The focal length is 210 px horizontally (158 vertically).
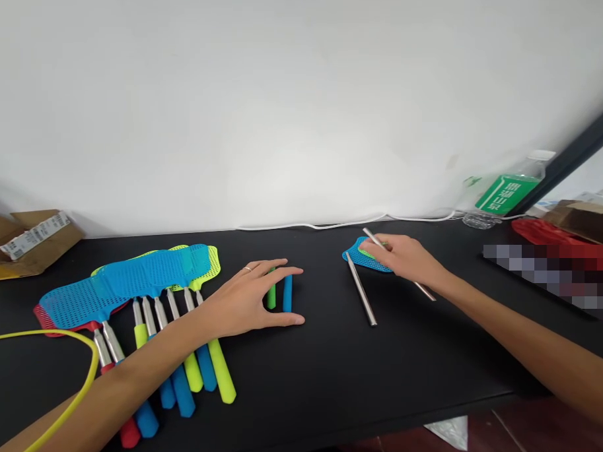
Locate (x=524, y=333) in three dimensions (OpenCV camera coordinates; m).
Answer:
(0.241, 0.153, 0.232)

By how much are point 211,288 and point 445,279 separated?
1.111 feet

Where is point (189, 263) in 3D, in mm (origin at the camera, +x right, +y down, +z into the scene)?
(-195, 87, 368)

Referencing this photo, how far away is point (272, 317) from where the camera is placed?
0.263m

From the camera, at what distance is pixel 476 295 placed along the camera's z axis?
0.261 m

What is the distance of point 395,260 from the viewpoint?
30.0 cm

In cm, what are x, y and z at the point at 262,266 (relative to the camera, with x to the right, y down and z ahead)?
(-5.9, 8.2, 31.9)

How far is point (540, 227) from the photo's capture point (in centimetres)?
46.4

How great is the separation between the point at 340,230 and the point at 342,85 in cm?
39.5

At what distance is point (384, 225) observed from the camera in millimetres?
547

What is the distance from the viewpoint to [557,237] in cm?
43.7

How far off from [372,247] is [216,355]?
275 millimetres

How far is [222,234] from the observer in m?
0.488

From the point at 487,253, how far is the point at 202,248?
1.833 feet

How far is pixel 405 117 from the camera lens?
42.9 cm

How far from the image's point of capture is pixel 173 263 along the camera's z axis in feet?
1.198
